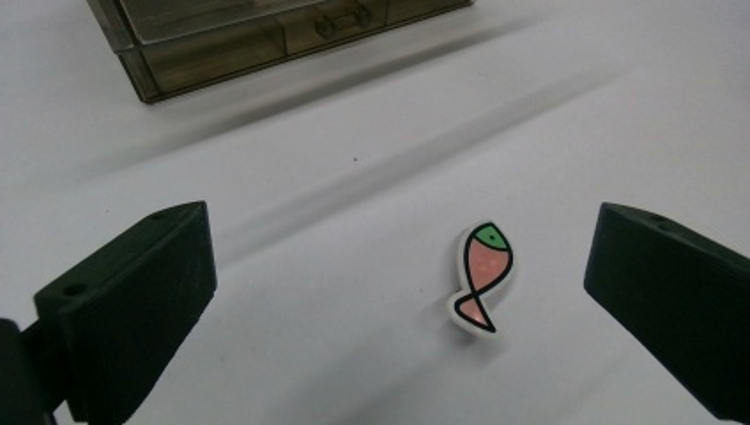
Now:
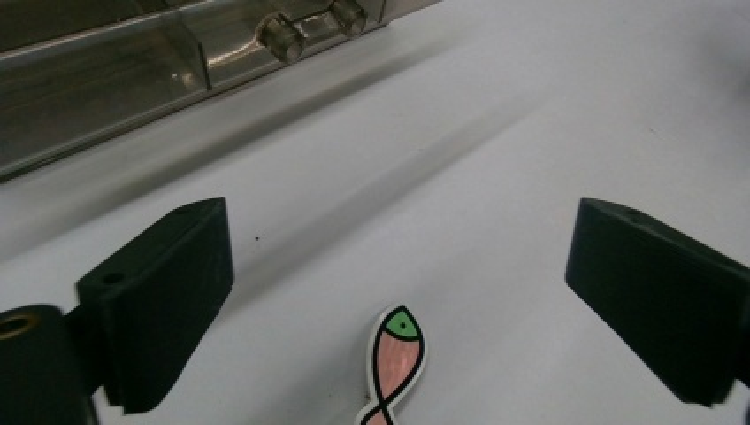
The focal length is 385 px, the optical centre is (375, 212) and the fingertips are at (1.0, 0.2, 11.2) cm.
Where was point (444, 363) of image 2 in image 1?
[533, 275]
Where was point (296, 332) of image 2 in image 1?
[390, 233]
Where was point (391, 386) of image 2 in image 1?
[483, 282]
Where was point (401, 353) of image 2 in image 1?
[491, 258]
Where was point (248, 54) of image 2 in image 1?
out of view
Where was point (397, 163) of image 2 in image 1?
[483, 111]
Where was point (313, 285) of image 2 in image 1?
[406, 199]
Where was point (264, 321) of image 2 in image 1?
[361, 222]
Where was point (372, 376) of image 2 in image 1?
[464, 270]
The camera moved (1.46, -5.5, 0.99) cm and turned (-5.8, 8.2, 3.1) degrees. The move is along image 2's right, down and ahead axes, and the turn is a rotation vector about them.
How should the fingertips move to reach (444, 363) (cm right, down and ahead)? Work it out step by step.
Same point in image 1: (533, 275)
Lens distortion: small
Without the rotation = (533, 275) rotated by (5.8, -8.2, -3.1) degrees = (472, 227)
Parallax in y = 227 - 363 = -136 px
Pixels from centre = 227 - 212 = 15 px
Depth = (focal length * move down - pixels from centre * move ahead) / parallax = (385 * (-5.5) - 15 * 0.99) / (-136) = (-2117.5 - 14.85) / (-136) = -2132.35 / (-136) = 15.7 cm
Right of the camera = (x - centre x) * depth / focal length = (444 - 375) * 15.7 / 385 = 2.8 cm
Down from the camera = (y - centre y) * depth / focal length = (363 - 212) * 15.7 / 385 = 6.2 cm
Offset = (right, down, depth) - fingertips = (2.8, 6.2, 15.7) - (1.0, 0.2, 11.2) = (1.8, 6.0, 4.5) cm
Between the fingers? no
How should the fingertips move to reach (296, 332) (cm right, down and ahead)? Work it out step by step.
Same point in image 1: (390, 233)
Lens distortion: small
Without the rotation = (390, 233) rotated by (5.8, -8.2, -3.1) degrees = (335, 195)
Parallax in y = 195 - 332 = -137 px
Pixels from centre = 195 - 212 = -17 px
Depth = (focal length * move down - pixels from centre * move ahead) / parallax = (385 * (-5.5) - (-17) * 0.99) / (-137) = (-2117.5 - (-16.83)) / (-137) = -2100.67 / (-137) = 15.3 cm
Right of the camera = (x - centre x) * depth / focal length = (296 - 375) * 15.3 / 385 = -3.1 cm
Down from the camera = (y - centre y) * depth / focal length = (332 - 212) * 15.3 / 385 = 4.8 cm
Offset = (right, down, depth) - fingertips = (-3.1, 4.8, 15.3) - (1.0, 0.2, 11.2) = (-4.1, 4.6, 4.1) cm
Between the fingers? no
